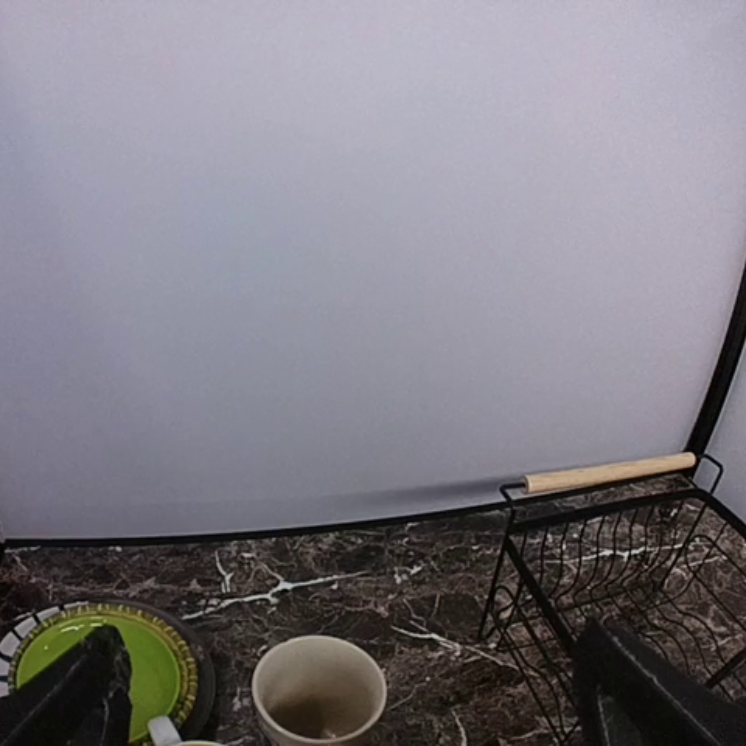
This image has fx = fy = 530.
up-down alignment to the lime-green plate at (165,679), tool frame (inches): down by 13
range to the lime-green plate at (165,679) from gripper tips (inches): 16
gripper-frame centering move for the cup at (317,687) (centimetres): left by 2; down by 29
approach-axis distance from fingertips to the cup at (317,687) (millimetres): 180
